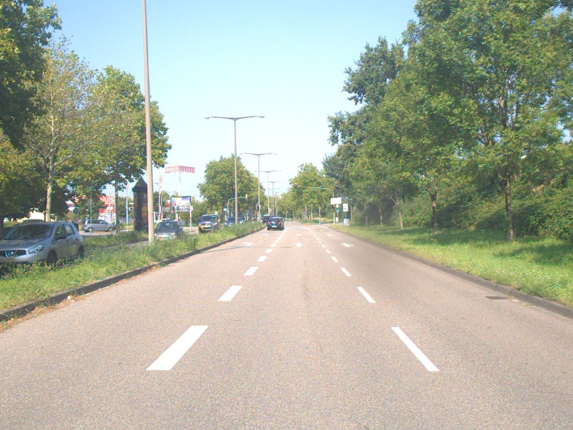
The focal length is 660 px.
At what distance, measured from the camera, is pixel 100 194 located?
56106mm

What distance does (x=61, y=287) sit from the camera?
1300 centimetres

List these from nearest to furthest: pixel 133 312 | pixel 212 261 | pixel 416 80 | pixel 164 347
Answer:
pixel 164 347, pixel 133 312, pixel 212 261, pixel 416 80

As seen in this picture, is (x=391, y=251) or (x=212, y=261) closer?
(x=212, y=261)

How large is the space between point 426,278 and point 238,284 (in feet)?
17.6

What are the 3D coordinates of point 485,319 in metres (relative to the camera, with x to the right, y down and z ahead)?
(3.23, 1.62, 10.58)

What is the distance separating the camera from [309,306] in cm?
1217

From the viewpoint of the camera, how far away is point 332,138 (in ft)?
260

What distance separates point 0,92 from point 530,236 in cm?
2312

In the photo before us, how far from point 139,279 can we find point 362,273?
662 centimetres

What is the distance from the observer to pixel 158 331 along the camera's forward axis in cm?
929

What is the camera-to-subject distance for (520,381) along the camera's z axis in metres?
6.43

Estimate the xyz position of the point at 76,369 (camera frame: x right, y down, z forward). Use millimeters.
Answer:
(-2209, 1546, 6938)

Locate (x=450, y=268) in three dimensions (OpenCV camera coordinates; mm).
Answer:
(4981, 1526, 19742)

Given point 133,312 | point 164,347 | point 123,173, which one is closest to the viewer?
point 164,347

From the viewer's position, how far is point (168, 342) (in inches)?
336

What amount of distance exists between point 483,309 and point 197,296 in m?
5.73

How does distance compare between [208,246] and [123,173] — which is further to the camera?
[123,173]

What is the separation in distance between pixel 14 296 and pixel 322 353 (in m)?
5.92

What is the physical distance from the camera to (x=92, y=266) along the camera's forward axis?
645 inches

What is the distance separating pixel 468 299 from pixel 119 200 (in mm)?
44090

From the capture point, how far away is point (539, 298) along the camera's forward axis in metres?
12.5

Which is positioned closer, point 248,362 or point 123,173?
point 248,362
